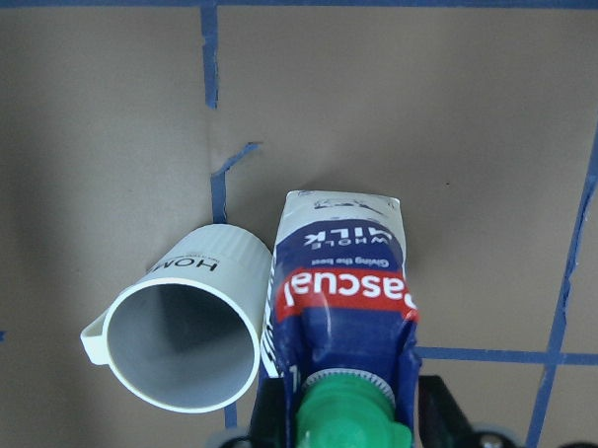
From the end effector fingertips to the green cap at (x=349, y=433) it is 0.018 m.
